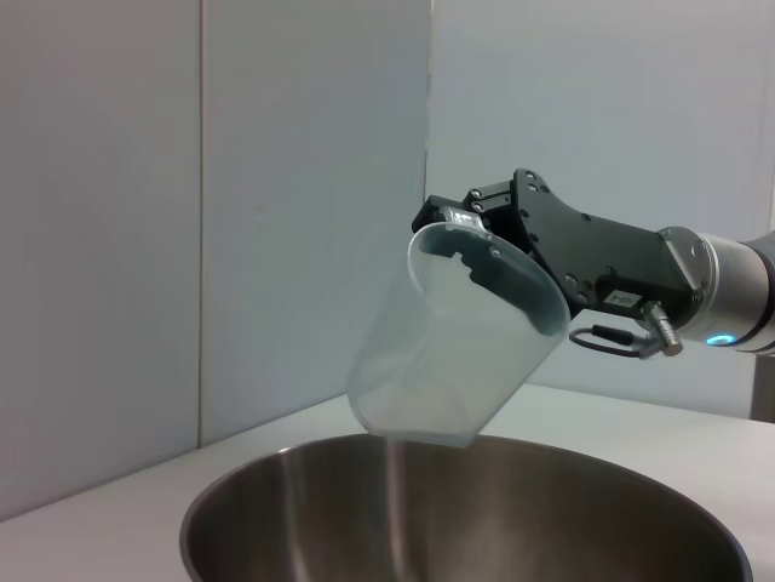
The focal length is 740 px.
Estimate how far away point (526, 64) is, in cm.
84.8
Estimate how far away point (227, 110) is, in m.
0.616
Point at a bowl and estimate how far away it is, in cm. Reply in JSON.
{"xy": [468, 517], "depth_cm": 38.7}
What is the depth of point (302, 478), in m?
0.369
